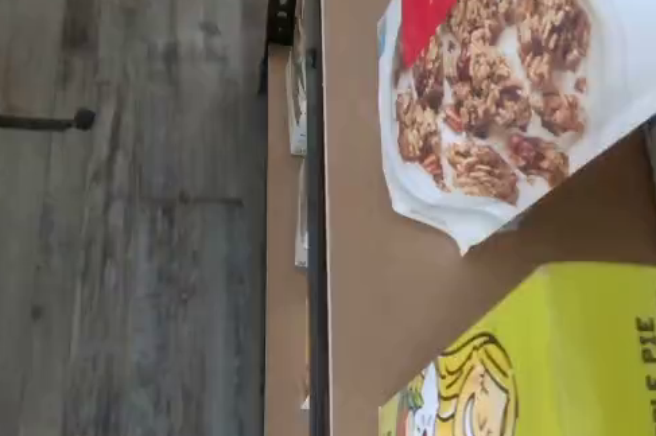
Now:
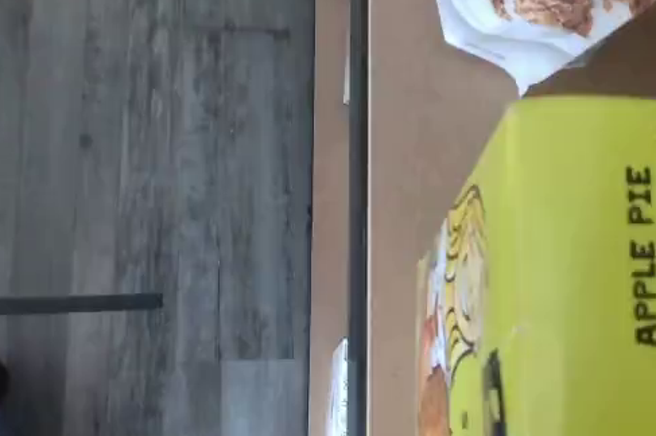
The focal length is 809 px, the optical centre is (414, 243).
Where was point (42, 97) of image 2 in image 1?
out of view
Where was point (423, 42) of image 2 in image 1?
[375, 212]
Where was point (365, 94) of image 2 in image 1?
[324, 259]
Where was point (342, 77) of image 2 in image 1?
[293, 241]
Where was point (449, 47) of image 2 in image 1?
[397, 216]
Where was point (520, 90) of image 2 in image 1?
[461, 251]
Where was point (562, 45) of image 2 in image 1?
[495, 211]
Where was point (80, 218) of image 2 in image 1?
[27, 390]
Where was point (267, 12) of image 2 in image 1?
[220, 184]
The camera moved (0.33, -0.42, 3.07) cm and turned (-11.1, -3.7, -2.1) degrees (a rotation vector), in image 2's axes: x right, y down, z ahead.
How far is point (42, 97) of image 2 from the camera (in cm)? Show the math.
In image 1: out of view, so can't triangulate
Depth by eye ≈ 99.3 cm
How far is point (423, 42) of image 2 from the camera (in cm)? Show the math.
In image 1: (375, 212)
Lens distortion: small
Corrected for the turn = (375, 212) rotated by (11.1, 3.7, 2.1) degrees = (431, 51)
Parallax in y = 51 - 42 = 9 px, too small to triangulate
Depth by eye ≈ 29.4 cm
